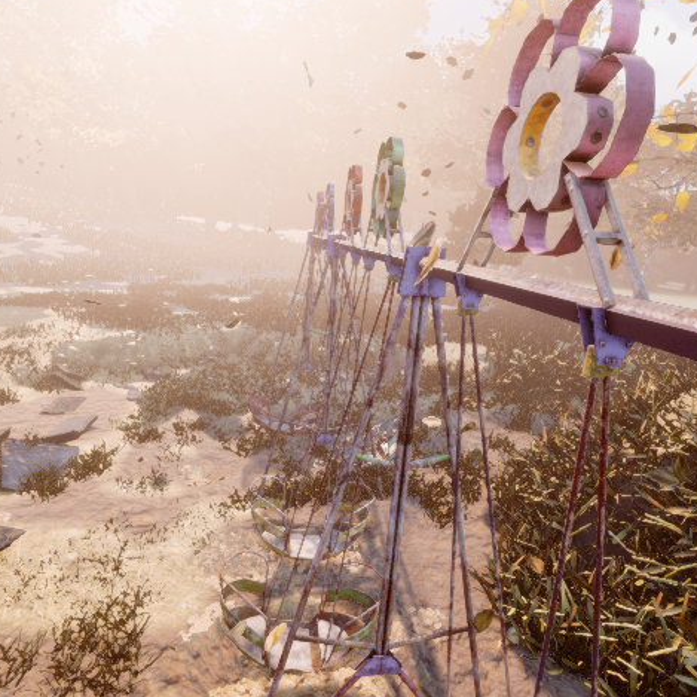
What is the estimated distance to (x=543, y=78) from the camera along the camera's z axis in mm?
2379

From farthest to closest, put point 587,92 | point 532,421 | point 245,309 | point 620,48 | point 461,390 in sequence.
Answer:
point 245,309
point 532,421
point 461,390
point 587,92
point 620,48

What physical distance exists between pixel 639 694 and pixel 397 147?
8.15 meters

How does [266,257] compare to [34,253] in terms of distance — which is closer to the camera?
[34,253]

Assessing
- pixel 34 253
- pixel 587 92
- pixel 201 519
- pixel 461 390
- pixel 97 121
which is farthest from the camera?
pixel 97 121

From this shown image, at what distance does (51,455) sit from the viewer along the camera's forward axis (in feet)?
40.6

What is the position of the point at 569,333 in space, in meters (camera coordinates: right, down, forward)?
(12.94, -0.80, 28.33)

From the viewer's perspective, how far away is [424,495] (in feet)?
38.9

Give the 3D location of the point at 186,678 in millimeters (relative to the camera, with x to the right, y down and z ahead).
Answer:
(-2409, 4899, 6800)

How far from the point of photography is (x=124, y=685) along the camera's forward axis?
6436 millimetres

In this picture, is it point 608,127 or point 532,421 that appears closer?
point 608,127

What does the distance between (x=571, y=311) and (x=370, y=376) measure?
19736 millimetres

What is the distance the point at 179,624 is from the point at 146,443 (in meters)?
7.03

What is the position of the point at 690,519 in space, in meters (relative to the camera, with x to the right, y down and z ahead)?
(6.13, 3.09, 8.61)

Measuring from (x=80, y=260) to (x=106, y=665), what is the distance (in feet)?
147

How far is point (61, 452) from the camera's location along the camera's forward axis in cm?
1261

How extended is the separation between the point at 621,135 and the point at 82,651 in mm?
8878

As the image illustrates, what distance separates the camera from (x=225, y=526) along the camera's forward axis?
33.2ft

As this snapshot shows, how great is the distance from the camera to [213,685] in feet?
23.0

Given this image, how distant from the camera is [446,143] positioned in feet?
153

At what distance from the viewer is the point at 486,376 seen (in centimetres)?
2071

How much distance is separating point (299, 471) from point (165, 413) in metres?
5.52

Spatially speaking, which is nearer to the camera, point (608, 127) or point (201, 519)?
point (608, 127)
